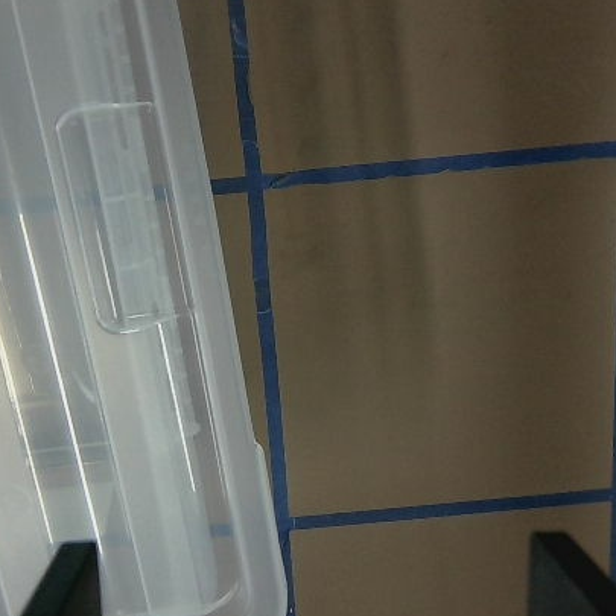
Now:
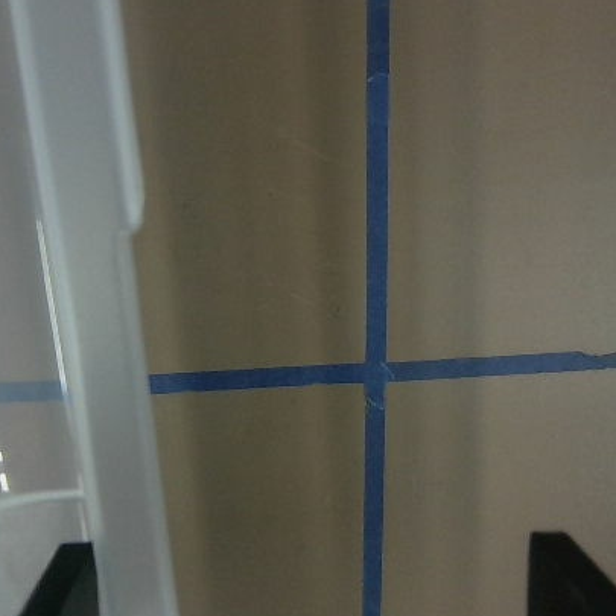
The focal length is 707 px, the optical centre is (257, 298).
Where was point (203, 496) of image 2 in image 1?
[495, 253]
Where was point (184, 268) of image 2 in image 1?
[487, 70]
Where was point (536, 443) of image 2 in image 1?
out of view
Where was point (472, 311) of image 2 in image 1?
out of view
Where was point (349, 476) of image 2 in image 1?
[606, 234]
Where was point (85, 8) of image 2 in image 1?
out of view
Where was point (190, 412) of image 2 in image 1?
[488, 185]
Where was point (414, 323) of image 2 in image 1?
out of view
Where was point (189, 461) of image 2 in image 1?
[486, 225]
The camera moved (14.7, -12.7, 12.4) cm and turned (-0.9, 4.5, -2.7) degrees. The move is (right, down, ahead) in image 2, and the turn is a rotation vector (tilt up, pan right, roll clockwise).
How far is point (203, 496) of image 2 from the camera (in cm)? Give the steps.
Same point in image 1: (495, 253)
Lens distortion: small
Without the rotation = (495, 253) rotated by (0.9, -4.5, 2.7) degrees = (437, 253)
Shift in y = 253 − 496 = -243 px
Pixels from centre = 253 − 298 = -45 px
Depth = (focal length × move down − pixels from centre × move ahead) / shift = (707 × (-12.7) − (-45) × 12.4) / (-243) = (-8978.9 − (-558)) / (-243) = -8420.9 / (-243) = 34.7 cm
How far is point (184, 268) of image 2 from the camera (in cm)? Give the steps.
Same point in image 1: (487, 70)
Lens distortion: small
Without the rotation = (487, 70) rotated by (0.9, -4.5, 2.7) degrees = (438, 73)
Shift in x = 438 − 184 = 254 px
Pixels from centre = 438 − 257 = 181 px
Depth = (focal length × move right − pixels from centre × move ahead) / shift = (707 × 14.7 − 181 × 12.4) / 254 = (10392.9 − 2244.4) / 254 = 8148.5 / 254 = 32.1 cm
